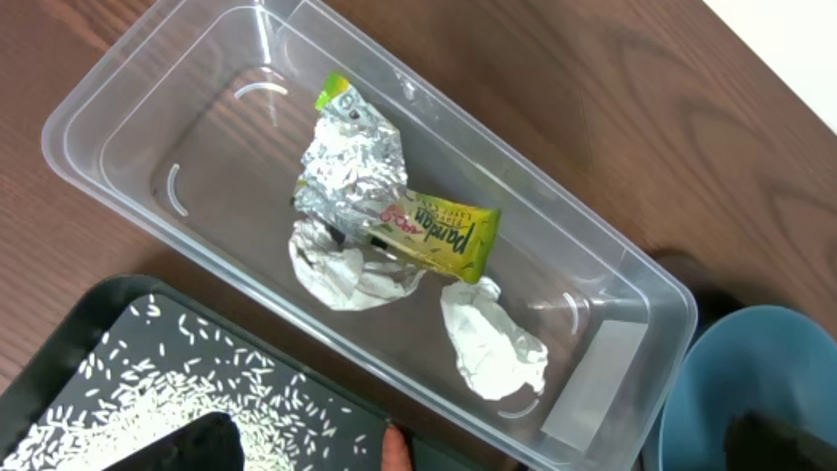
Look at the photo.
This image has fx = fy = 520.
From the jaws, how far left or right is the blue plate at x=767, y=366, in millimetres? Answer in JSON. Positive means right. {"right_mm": 241}
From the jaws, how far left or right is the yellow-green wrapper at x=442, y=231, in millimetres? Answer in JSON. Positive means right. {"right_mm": -23}
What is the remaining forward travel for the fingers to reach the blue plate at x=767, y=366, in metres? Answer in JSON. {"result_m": 0.278}
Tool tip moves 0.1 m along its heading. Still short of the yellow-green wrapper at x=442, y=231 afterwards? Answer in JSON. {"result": true}
